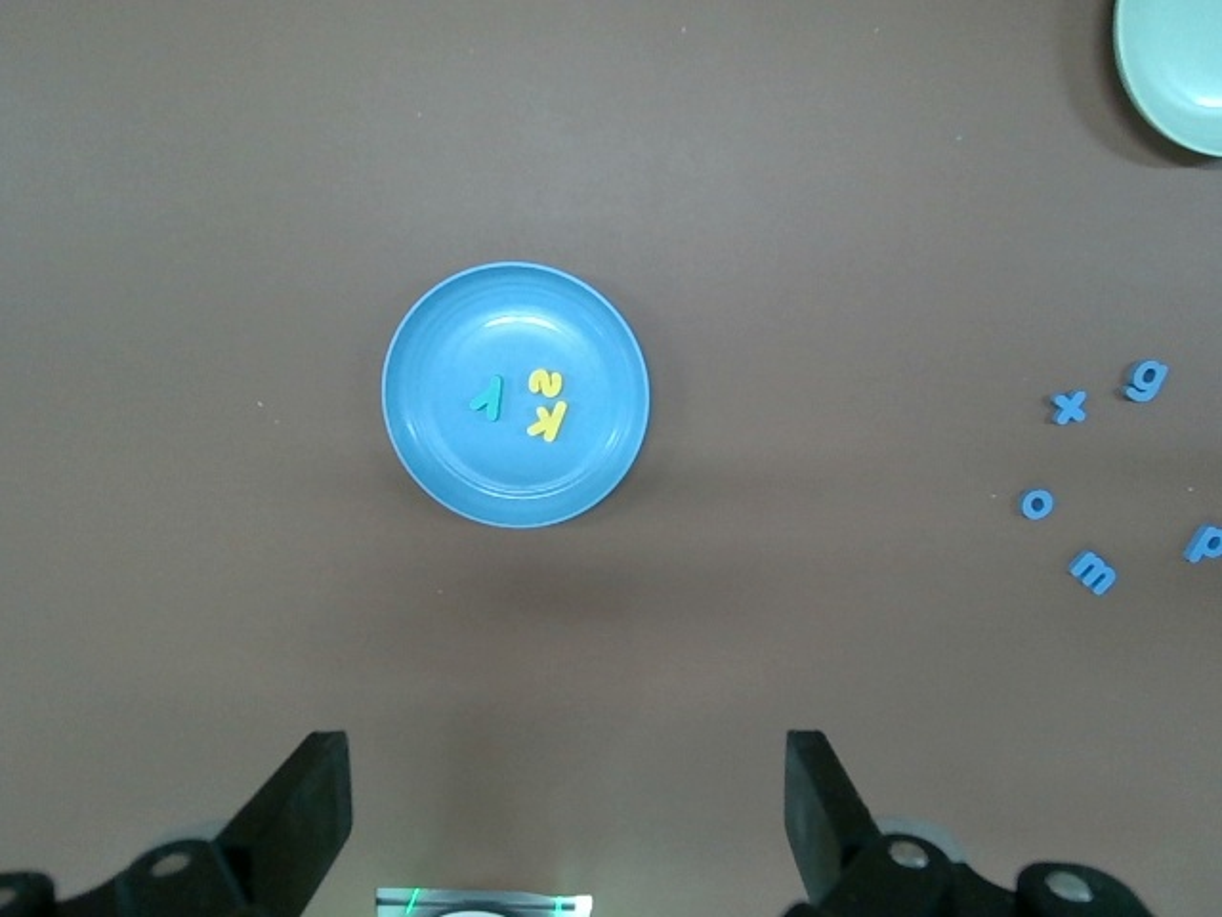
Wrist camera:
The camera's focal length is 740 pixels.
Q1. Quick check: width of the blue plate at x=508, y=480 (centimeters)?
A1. ~19.8 centimeters.

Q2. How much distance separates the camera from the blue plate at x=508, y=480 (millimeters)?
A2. ~579 millimeters.

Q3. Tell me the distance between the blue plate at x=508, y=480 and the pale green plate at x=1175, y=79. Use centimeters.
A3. ~56.6 centimeters.

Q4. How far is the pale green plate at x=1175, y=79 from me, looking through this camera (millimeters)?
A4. ~527 millimeters.

